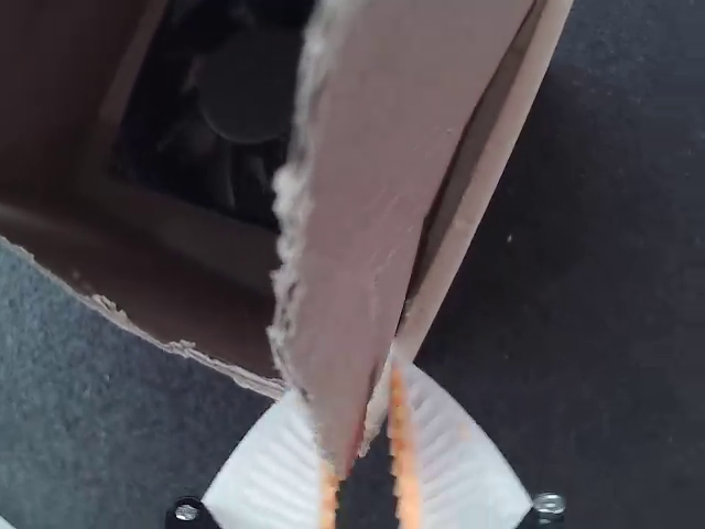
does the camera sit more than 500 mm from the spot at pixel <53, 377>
no

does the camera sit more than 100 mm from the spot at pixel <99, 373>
yes

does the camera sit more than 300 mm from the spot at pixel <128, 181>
no

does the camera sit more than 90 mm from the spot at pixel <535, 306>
yes

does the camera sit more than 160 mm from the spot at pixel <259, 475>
no

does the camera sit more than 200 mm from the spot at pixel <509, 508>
no

